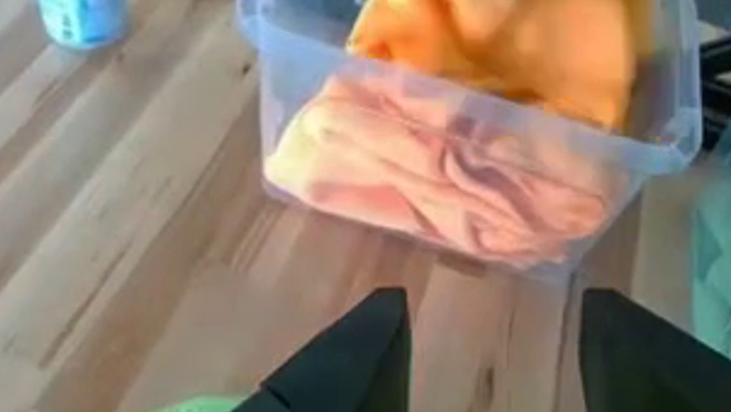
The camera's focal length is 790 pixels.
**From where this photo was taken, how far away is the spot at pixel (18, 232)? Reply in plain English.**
19 inches, roughly.

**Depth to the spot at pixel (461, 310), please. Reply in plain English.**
Roughly 19 inches.

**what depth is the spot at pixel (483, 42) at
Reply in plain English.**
Roughly 17 inches.

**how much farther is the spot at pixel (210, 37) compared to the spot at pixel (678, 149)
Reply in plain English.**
My estimate is 9 inches.

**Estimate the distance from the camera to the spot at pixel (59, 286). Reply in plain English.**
It's roughly 18 inches from the lens.

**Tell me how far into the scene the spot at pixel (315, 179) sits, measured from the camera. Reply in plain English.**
Around 20 inches.

